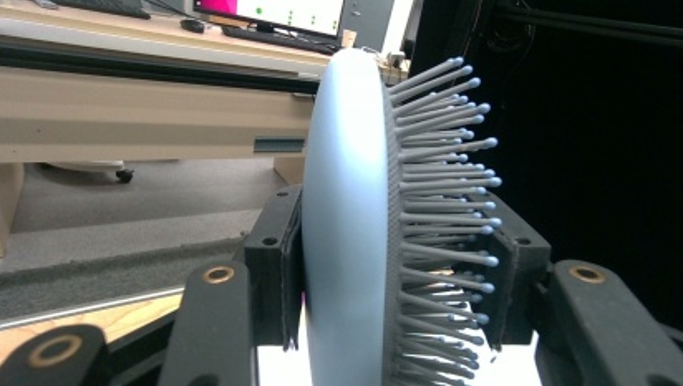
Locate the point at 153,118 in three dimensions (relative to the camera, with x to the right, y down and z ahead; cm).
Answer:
(-61.2, -24.3, 116.9)

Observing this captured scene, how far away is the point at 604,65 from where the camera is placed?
3.229ft

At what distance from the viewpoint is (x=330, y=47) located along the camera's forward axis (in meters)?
1.553

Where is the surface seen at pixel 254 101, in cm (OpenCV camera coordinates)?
(-31.5, -33.0, 130.3)

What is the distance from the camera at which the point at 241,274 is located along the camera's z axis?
0.070m

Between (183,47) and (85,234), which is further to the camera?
(85,234)

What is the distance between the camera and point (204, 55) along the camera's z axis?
1.104 metres

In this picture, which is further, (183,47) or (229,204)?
(229,204)

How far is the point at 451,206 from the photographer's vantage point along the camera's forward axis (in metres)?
0.084

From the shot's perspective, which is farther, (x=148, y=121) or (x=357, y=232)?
(x=148, y=121)

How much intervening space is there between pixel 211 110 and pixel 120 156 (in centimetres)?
33.2

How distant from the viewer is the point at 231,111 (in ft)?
4.206

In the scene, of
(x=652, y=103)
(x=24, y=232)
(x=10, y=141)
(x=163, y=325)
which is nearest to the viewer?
(x=163, y=325)

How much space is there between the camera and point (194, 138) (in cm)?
127.5

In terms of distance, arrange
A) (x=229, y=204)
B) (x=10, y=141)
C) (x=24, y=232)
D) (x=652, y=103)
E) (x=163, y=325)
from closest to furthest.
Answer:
1. (x=163, y=325)
2. (x=652, y=103)
3. (x=10, y=141)
4. (x=24, y=232)
5. (x=229, y=204)

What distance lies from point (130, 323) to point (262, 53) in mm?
1050

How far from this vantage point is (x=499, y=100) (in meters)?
1.281

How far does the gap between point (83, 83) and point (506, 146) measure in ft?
4.463

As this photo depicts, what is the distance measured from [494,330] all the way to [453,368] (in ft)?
0.041

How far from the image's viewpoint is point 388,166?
0.075 meters

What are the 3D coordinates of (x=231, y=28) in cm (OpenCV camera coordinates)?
(-42.0, -62.5, 136.5)

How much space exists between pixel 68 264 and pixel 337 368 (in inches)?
55.89
